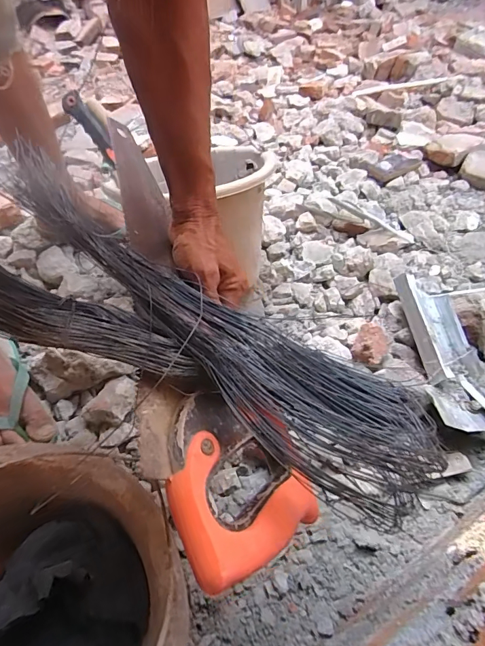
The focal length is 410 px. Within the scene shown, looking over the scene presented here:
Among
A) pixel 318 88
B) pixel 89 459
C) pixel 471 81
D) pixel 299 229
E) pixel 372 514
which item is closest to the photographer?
pixel 89 459

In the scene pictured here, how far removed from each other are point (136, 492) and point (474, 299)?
588 millimetres

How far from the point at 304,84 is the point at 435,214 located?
0.835 meters

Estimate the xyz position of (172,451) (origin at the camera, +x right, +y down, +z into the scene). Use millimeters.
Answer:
(-44, 80, 256)

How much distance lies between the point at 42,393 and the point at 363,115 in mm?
1120

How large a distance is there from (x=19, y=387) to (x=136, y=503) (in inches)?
11.60

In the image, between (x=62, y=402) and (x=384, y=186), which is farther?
(x=384, y=186)

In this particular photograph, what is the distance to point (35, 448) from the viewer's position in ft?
1.136

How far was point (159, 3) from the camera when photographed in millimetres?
293

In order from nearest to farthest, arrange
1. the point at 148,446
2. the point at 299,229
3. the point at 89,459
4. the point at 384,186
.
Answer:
the point at 148,446 → the point at 89,459 → the point at 299,229 → the point at 384,186

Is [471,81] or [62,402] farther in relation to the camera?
[471,81]

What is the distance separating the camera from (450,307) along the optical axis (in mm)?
668

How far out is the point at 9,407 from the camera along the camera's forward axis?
0.517 metres

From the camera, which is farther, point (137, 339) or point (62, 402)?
point (62, 402)

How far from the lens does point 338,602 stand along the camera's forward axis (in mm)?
445

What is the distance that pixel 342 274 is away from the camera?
783 mm

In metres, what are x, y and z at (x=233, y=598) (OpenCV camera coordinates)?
(-0.011, 0.301, 0.456)

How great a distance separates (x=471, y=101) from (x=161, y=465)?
1.368m

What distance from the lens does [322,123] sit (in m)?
1.132

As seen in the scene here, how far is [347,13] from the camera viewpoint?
6.027 ft

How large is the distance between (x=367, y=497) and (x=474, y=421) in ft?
0.589

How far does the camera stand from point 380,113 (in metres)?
1.148

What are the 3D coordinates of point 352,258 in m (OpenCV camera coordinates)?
(0.205, -0.122, 0.765)
